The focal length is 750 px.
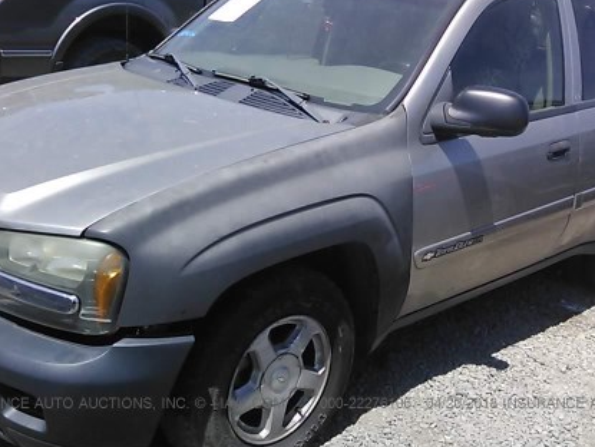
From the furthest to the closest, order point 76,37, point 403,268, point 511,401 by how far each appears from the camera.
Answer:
1. point 76,37
2. point 511,401
3. point 403,268

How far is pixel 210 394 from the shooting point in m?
2.49

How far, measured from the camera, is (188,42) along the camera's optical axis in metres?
3.83

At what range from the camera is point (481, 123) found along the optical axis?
2900 mm

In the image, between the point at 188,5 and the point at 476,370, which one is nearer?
the point at 476,370

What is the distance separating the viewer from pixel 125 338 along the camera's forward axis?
227 cm

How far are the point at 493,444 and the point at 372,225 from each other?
120 centimetres

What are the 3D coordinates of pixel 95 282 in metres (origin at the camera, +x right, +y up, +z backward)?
(-0.59, -0.17, -2.19)

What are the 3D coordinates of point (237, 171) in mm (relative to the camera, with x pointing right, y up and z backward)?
(-198, 172, -2485)

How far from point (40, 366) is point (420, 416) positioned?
5.82 ft

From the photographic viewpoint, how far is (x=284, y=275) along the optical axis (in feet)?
8.56

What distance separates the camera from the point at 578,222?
3.99 meters

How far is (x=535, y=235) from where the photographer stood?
3.68 m

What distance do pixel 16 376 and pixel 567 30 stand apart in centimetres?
305

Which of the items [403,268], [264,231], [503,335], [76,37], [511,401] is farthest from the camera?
[76,37]

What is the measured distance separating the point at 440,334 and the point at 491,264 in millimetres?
732

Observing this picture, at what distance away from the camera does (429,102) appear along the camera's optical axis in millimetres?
3020

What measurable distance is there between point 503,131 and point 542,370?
5.18 feet

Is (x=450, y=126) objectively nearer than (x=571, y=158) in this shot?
Yes

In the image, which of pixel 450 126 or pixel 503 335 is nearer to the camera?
pixel 450 126

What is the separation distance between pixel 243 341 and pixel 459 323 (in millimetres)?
2050

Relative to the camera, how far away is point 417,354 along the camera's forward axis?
151 inches

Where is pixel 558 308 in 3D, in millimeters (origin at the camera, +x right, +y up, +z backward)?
(1639, -536, -4690)
